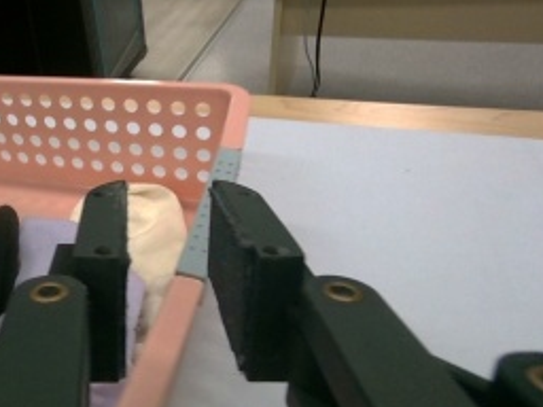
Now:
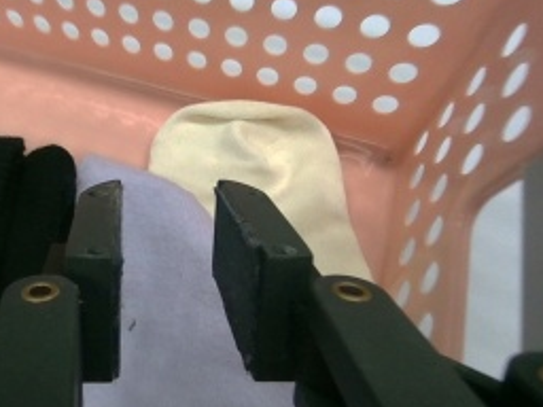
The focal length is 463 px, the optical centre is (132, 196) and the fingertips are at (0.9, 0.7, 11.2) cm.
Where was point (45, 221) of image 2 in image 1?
out of view
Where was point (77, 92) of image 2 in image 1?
[27, 194]
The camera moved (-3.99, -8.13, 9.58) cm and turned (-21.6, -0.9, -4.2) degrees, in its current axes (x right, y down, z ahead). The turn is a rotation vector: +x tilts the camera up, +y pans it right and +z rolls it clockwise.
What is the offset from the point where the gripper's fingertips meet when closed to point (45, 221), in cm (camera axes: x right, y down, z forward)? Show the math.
In image 1: out of view, so can't triangulate
Depth by eye ~ 14.5 cm
Right of the camera = (x - centre x) * depth / focal length = (45 - 132) * 14.5 / 463 = -2.7 cm
Down from the camera = (y - centre y) * depth / focal length = (221 - 196) * 14.5 / 463 = 0.8 cm
Offset = (right, down, depth) - fingertips = (-2.7, 0.8, 14.5) - (0.9, 0.7, 11.2) = (-3.6, 0.1, 3.3) cm
Between the fingers? no
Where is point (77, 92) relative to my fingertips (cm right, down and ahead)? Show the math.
In image 1: (27, 194)
Lens distortion: small
Corrected for the turn = (27, 194) rotated by (21.6, 0.9, 4.2) degrees = (34, 2)
Parallax in y = 2 - 92 = -90 px
Pixels from centre = 2 - 196 = -194 px
Depth = (focal length * move down - pixels from centre * move ahead) / parallax = (463 * (-8.13) - (-194) * 9.58) / (-90) = (-3764.19 - (-1858.52)) / (-90) = -1905.67 / (-90) = 21.2 cm
Right of the camera = (x - centre x) * depth / focal length = (77 - 132) * 21.2 / 463 = -2.5 cm
Down from the camera = (y - centre y) * depth / focal length = (92 - 196) * 21.2 / 463 = -4.8 cm
Offset = (right, down, depth) - fingertips = (-2.5, -4.8, 21.2) - (0.9, 0.7, 11.2) = (-3.4, -5.5, 10.0) cm
Between the fingers? no
